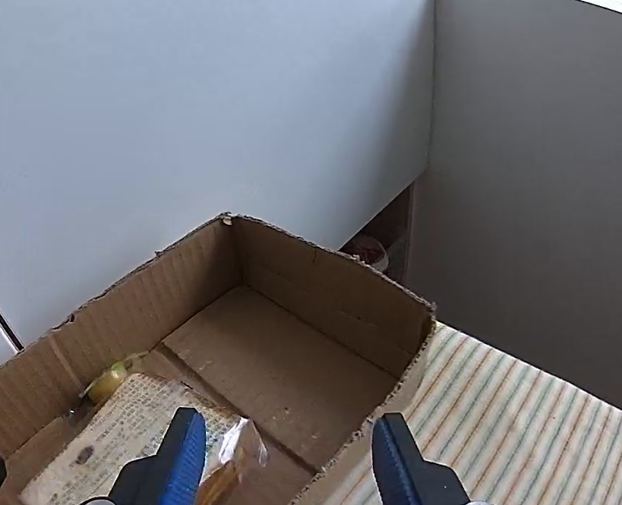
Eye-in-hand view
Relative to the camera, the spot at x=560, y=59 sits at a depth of 50.7 centimeters.
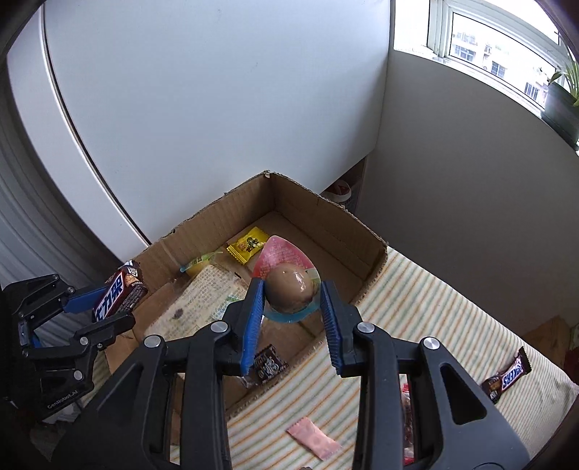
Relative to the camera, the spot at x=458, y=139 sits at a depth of 40.6 centimeters.
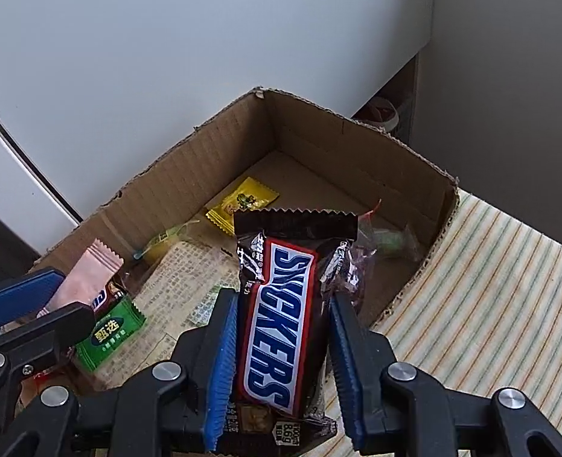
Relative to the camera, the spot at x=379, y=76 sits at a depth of 51.0 centimeters.
